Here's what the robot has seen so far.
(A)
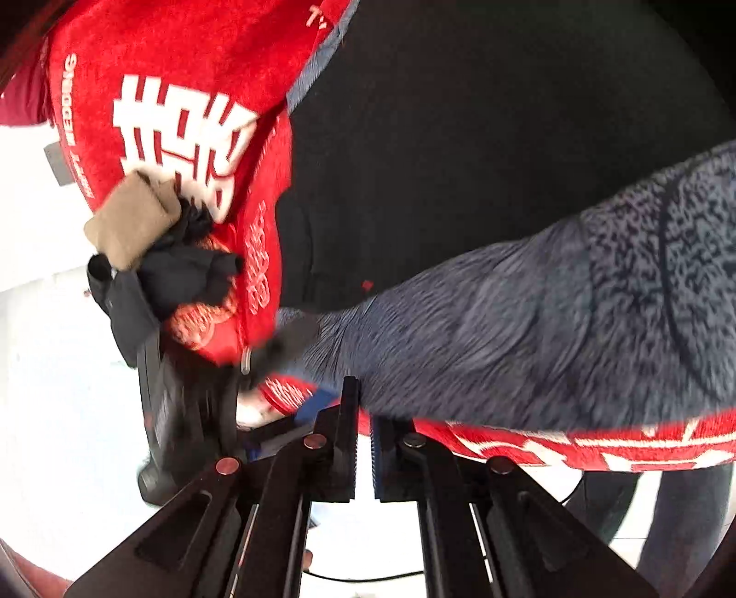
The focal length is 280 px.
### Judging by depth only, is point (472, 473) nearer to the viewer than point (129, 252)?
Yes

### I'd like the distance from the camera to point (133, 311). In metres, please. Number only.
0.493

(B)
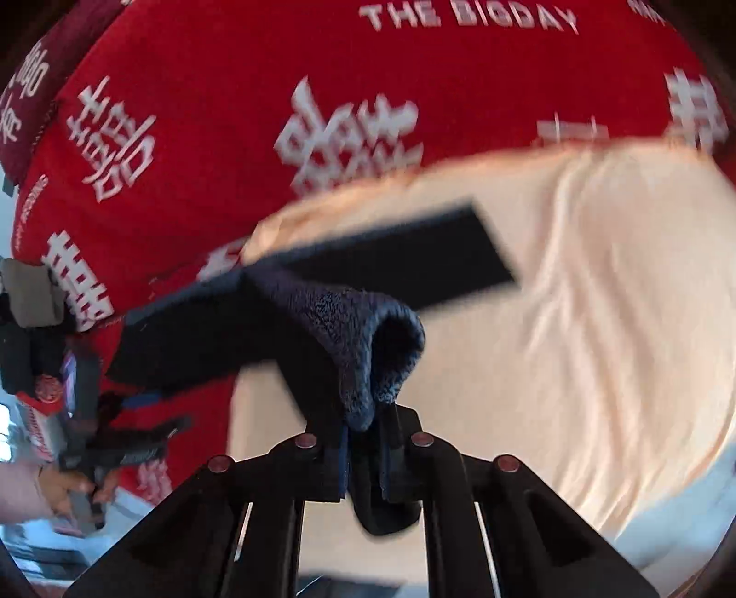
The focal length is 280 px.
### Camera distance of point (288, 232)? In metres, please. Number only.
0.429

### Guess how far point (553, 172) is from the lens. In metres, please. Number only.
0.326

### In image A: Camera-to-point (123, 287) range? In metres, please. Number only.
0.470

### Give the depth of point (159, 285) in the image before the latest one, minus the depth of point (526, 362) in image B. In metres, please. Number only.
0.256

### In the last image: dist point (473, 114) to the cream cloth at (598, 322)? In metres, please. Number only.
0.316

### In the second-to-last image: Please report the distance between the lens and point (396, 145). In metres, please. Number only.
0.159

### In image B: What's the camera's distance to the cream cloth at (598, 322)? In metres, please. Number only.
0.234

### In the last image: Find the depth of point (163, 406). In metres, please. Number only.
0.390

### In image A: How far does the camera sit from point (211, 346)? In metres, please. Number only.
0.559

